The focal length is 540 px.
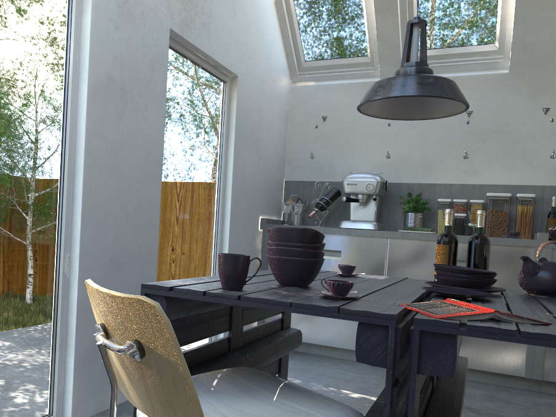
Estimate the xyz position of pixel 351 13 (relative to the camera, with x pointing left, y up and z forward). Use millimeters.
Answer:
(-616, 1629, 4746)

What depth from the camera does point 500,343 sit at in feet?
13.0

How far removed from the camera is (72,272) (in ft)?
8.01

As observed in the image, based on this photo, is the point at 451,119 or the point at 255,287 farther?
the point at 451,119

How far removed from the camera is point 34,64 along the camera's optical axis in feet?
7.45

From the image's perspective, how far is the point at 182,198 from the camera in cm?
349

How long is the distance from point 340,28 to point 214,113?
1638 millimetres

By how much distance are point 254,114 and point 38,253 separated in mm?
2470

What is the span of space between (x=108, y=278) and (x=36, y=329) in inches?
18.2

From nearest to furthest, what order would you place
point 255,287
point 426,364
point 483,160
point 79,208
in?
point 426,364, point 255,287, point 79,208, point 483,160

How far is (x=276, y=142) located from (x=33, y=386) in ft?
10.4

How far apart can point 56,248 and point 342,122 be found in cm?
319

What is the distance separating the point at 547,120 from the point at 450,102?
2478mm

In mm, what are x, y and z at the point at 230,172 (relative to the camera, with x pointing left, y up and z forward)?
(357, 269, 4041)

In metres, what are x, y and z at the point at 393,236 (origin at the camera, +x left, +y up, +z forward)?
(-0.87, -0.22, 4.22)

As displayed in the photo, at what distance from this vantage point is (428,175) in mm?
4723

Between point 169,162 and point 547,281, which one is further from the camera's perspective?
point 169,162

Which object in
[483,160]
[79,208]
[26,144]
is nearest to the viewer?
[26,144]

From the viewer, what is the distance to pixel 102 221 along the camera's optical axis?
2.59 metres

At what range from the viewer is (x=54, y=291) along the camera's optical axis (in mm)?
2405

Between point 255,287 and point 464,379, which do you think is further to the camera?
point 464,379

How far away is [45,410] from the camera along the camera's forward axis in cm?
236

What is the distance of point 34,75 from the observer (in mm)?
2276
